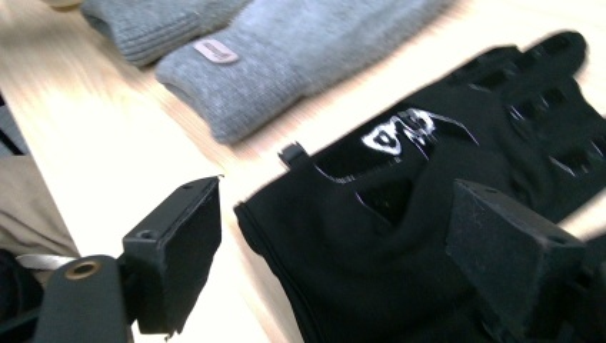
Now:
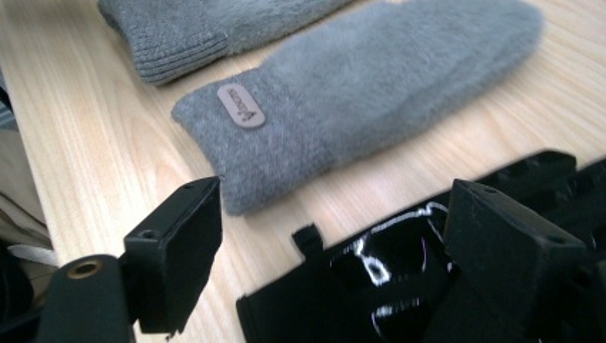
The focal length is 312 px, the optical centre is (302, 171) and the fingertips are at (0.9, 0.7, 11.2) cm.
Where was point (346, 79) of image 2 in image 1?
[304, 17]
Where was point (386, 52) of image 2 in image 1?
out of view
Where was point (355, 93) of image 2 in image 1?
[314, 25]
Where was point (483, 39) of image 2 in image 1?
out of view
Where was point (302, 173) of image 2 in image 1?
[278, 96]
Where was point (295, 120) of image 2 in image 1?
[265, 55]
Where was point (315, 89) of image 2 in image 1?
[279, 30]
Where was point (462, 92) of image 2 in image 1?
[409, 15]
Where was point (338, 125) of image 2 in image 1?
[303, 50]
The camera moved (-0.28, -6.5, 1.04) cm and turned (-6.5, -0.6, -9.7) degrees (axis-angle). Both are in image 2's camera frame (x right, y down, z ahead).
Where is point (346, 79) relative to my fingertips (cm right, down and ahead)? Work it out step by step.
Same point in image 1: (304, 17)
Lens distortion: small
With the camera's turn undone = (304, 17) rotated by (6.5, 0.6, 9.7) degrees = (338, -27)
Parallax in y = -27 - 79 = -106 px
Pixels from centre = -27 - 171 = -198 px
Depth = (focal length × move down - pixels from centre × move ahead) / parallax = (312 × (-6.5) - (-198) × 1.04) / (-106) = (-2028 - (-205.92)) / (-106) = -1822.08 / (-106) = 17.2 cm
Right of the camera = (x - centre x) × depth / focal length = (346 - 302) × 17.2 / 312 = 2.4 cm
Down from the camera = (y - centre y) × depth / focal length = (79 - 171) × 17.2 / 312 = -5.1 cm
From the fingertips = (right, down, depth) - fingertips = (2.4, -5.1, 17.2) - (0.9, 0.7, 11.2) = (1.5, -5.8, 6.0) cm
If I closed now, would that point be between the fingertips? no
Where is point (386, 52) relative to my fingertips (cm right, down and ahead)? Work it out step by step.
Same point in image 1: out of view, so can't triangulate
Depth ≈ 17.6 cm
Right of the camera = (x - centre x) × depth / focal length = (386 - 302) × 17.6 / 312 = 4.7 cm
Down from the camera = (y - centre y) × depth / focal length = (52 - 171) × 17.6 / 312 = -6.7 cm
From the fingertips = (right, down, depth) - fingertips = (4.7, -6.7, 17.6) - (0.9, 0.7, 11.2) = (3.8, -7.4, 6.4) cm
If I closed now, would that point be between the fingertips? no
